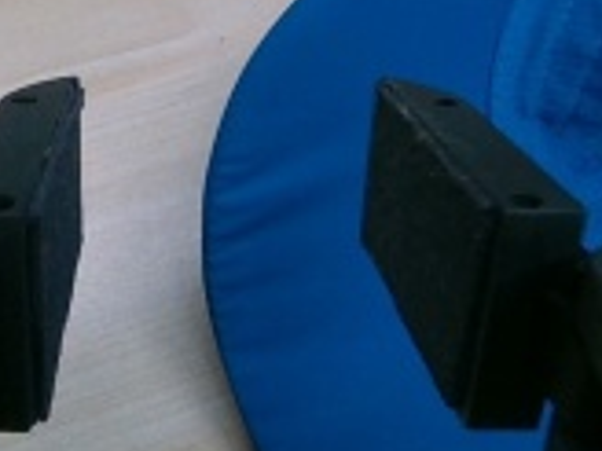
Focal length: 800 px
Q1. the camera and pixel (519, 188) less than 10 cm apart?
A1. yes

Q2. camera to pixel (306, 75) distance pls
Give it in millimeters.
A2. 152

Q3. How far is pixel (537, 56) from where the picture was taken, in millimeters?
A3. 175

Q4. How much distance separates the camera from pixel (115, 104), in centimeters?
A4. 18.7

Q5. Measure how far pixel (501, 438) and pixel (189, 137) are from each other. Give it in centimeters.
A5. 9.0

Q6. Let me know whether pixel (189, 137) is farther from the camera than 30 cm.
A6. no

